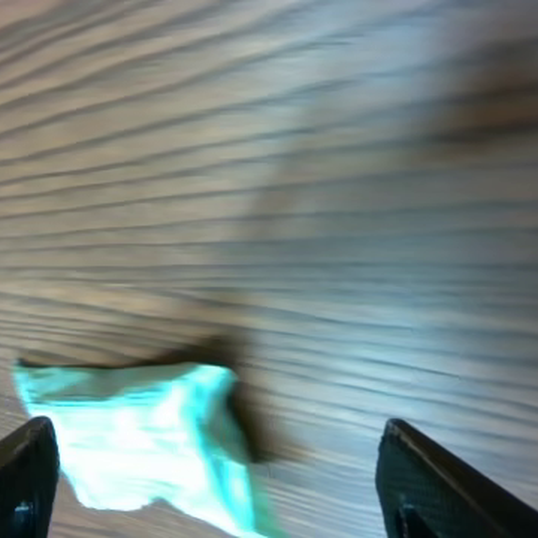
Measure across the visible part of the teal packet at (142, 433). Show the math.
Physical size ≈ 5.8 cm
Edge pixels: (142, 368), (143, 507)
Size in the image = √((143 - 142)² + (507 - 368)²) = 139 px
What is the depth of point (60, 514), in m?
0.294
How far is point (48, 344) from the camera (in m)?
0.224
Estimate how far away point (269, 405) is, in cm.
18.7
